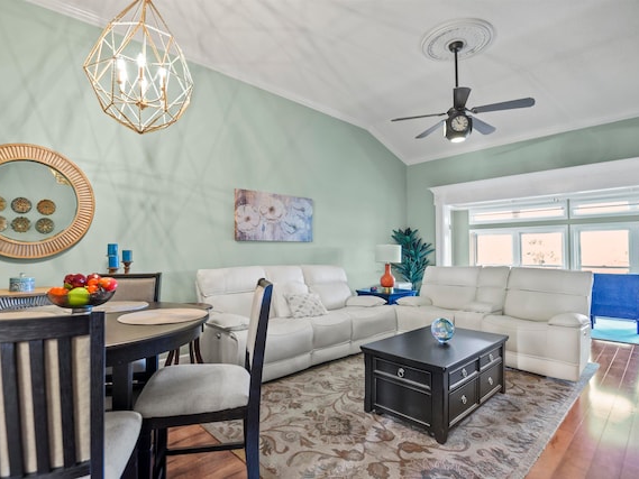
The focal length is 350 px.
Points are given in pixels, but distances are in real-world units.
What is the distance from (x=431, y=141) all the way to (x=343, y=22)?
10.7 ft

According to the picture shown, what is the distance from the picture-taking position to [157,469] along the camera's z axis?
5.48ft

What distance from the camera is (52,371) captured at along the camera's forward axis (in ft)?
2.96

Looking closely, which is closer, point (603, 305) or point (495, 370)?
point (495, 370)

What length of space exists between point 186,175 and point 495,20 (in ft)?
11.1

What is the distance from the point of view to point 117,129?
11.0 ft

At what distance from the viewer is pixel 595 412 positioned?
2666 mm

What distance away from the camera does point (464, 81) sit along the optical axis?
4424 mm

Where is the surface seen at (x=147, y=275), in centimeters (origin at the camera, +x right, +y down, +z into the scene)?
(-129, 27, 264)

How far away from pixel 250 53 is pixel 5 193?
2.63m

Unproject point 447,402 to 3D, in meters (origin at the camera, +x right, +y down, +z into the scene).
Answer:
(0.80, 1.02, 2.24)

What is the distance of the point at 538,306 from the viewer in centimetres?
381

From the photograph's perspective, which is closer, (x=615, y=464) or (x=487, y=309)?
(x=615, y=464)

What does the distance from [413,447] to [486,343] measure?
1042 millimetres

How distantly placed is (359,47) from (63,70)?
111 inches

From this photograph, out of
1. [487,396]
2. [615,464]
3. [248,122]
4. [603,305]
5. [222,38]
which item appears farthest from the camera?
[603,305]

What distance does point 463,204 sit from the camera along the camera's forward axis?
620 centimetres

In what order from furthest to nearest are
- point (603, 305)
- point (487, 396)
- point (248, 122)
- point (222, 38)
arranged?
point (603, 305)
point (248, 122)
point (222, 38)
point (487, 396)

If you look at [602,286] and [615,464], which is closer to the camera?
[615,464]

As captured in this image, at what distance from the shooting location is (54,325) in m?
0.88

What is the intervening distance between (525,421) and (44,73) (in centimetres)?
461

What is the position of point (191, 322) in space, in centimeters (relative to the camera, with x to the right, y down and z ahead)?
(-61, 40, 169)

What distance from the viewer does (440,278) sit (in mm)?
4753
